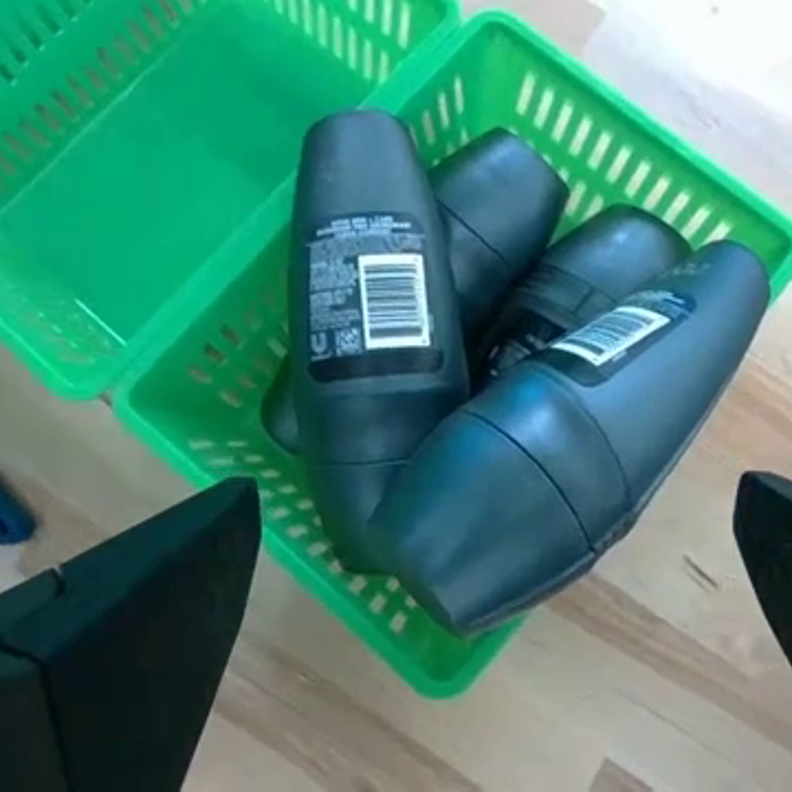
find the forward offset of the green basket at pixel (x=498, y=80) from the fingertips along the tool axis 136 millimetres.
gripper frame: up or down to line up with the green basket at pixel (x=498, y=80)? Up.
